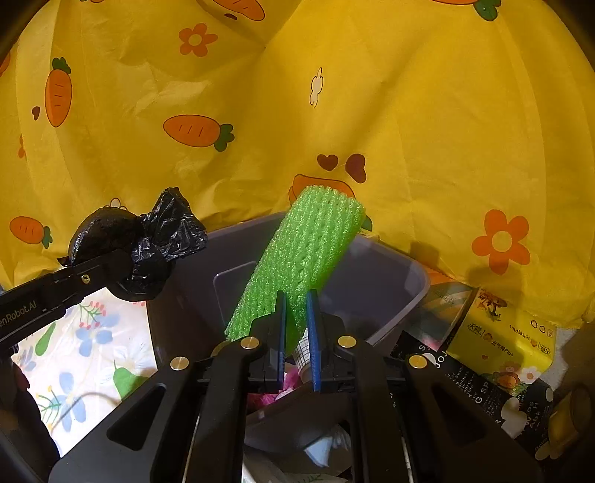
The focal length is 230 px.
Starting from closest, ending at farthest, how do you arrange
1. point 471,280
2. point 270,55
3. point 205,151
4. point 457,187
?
point 457,187
point 471,280
point 270,55
point 205,151

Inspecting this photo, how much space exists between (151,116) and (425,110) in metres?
0.528

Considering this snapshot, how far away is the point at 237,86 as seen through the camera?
41.7 cm

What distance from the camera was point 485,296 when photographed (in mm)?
209

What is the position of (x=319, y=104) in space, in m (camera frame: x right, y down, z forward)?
(0.039, -0.221, 0.318)

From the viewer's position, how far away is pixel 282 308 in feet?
0.337

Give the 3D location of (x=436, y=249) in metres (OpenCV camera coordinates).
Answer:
(0.201, 0.009, 0.284)

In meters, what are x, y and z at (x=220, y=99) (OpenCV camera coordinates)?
(-0.168, -0.323, 0.422)

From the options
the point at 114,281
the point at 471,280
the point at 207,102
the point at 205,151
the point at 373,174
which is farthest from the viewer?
the point at 205,151

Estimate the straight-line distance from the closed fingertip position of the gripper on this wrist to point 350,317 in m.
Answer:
0.195

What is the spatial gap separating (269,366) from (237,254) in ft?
0.834

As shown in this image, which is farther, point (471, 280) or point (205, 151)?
point (205, 151)

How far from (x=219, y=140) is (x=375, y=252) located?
435 millimetres

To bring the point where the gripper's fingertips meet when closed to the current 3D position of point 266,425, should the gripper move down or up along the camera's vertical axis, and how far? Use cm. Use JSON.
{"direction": "down", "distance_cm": 6.8}

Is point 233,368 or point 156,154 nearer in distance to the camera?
point 233,368

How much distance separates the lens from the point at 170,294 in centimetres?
24.4

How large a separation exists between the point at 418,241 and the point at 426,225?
0.105 feet

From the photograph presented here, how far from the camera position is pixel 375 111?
26.8 cm

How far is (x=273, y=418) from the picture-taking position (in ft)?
0.323

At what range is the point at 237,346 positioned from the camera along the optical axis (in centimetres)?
7.6

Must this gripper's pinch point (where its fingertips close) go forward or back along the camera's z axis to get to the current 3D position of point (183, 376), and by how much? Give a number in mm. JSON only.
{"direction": "back", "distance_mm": 72}

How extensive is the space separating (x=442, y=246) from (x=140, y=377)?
41.5 centimetres

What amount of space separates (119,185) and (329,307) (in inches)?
19.06

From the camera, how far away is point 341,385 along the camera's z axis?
66mm

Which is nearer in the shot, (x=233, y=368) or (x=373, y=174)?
(x=233, y=368)

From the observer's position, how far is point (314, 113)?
34.0 cm

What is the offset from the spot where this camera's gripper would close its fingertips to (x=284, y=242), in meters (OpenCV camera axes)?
(-0.008, -0.037, 0.007)
